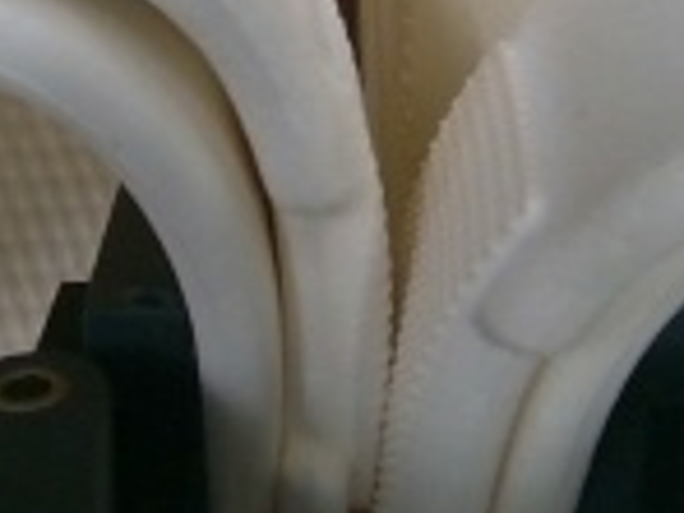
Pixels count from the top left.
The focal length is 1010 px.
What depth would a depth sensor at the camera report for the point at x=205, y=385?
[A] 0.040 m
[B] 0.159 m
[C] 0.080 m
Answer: C
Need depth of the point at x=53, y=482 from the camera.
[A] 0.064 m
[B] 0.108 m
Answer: A
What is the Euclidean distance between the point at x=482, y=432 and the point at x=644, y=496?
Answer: 0.016 m
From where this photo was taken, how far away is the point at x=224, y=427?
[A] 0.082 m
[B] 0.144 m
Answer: A
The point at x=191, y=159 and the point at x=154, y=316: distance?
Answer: 0.014 m
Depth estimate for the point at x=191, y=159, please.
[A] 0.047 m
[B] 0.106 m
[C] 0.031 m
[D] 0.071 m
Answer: D
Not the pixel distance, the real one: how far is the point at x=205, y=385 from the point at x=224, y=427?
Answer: 0.004 m
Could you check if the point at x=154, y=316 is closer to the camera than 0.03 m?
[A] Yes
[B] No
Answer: B
